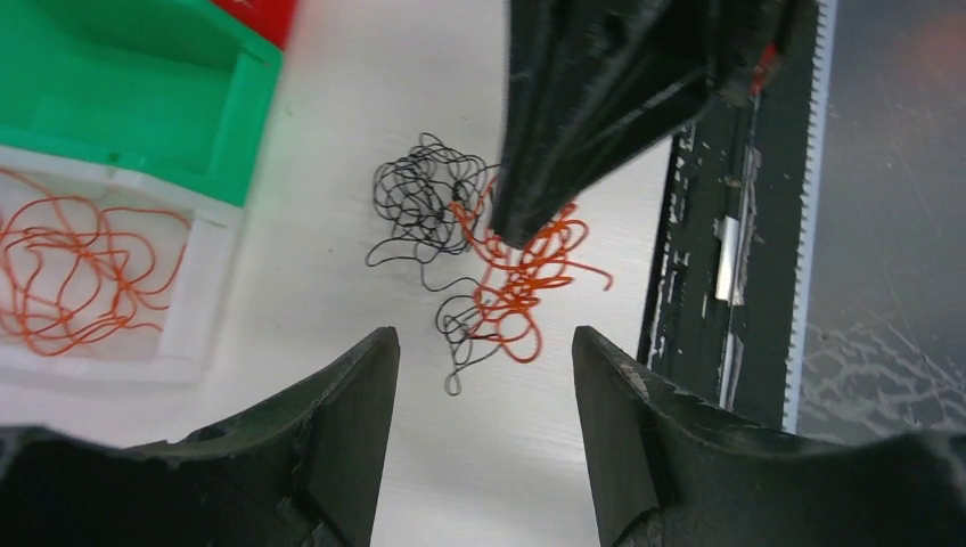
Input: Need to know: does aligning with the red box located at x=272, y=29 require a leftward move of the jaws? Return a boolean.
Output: true
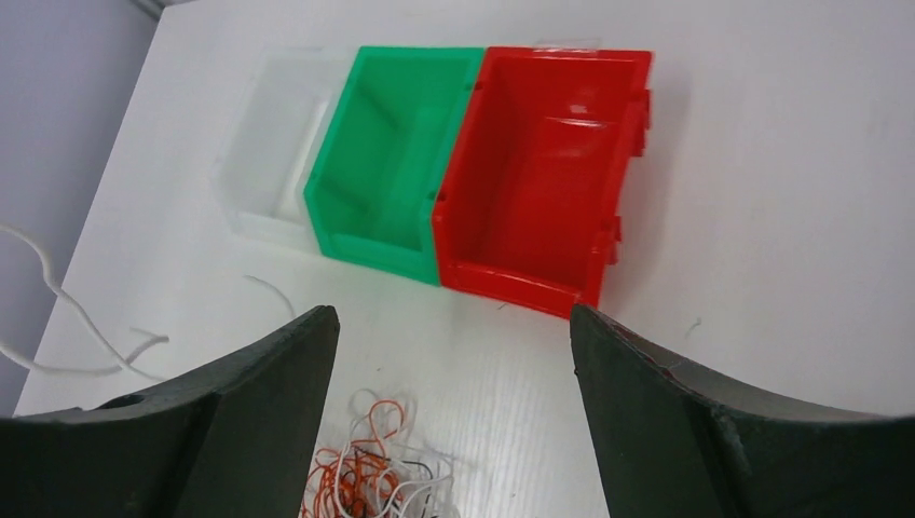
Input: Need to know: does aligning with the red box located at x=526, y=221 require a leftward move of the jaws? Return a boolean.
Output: false
